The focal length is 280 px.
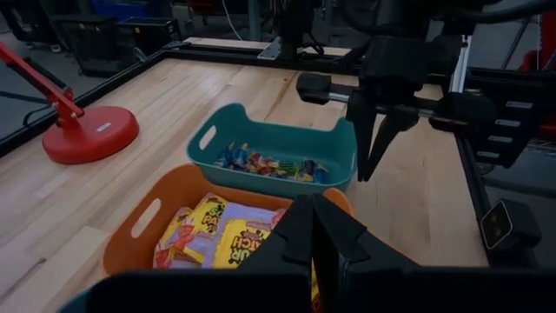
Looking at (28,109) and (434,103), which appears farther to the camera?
(28,109)

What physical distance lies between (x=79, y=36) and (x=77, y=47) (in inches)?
5.61

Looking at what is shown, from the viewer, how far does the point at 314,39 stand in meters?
0.70

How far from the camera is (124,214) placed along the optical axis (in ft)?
1.21

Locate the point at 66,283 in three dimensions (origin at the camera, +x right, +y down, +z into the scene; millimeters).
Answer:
(-228, 133, 298)

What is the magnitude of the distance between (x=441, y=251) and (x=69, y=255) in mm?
427

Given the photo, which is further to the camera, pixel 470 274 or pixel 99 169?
pixel 99 169

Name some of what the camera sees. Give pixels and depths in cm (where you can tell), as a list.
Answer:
- teal bin (342, 149): 40.9 cm
- orange bin (139, 230)

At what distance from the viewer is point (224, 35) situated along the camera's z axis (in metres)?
3.28

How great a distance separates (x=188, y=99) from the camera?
23.90 inches

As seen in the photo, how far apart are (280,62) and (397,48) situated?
524 mm

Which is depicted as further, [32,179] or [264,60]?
[264,60]

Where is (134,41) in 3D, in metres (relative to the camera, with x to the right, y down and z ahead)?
(-1.260, -1.018, 2.413)

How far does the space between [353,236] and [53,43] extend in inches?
171.99

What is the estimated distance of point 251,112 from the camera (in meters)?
0.56

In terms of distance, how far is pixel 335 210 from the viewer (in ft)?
0.29

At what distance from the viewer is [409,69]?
0.23 meters

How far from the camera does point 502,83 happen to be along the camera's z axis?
592mm
